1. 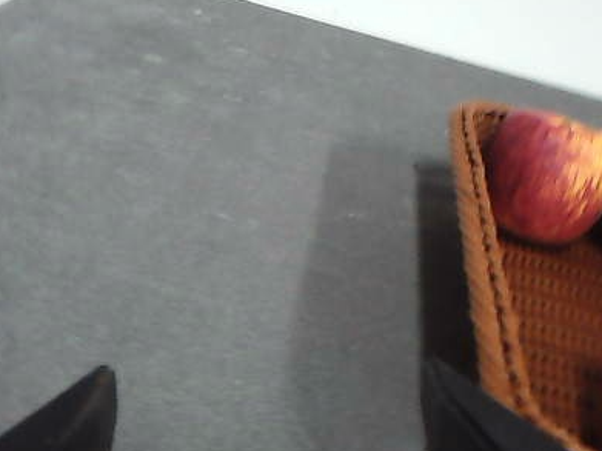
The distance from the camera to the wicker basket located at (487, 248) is 31 centimeters.
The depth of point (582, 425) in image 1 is 30 centimeters.
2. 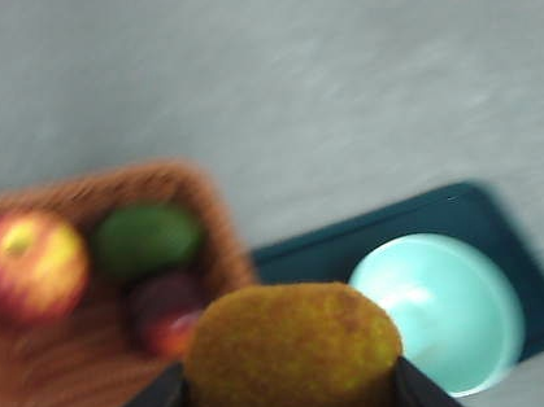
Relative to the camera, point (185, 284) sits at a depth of 38 centimeters.
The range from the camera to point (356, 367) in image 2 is 10 centimeters.
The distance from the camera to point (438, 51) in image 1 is 72 centimeters.
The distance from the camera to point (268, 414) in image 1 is 27 centimeters.
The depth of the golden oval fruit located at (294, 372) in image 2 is 10 centimeters.
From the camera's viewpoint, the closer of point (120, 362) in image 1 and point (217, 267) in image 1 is point (120, 362) in image 1.
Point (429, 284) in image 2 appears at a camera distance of 47 centimeters.
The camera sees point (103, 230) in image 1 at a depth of 34 centimeters.
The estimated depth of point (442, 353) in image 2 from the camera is 44 centimeters.
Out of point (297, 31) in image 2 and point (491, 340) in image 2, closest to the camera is point (491, 340) in image 2.
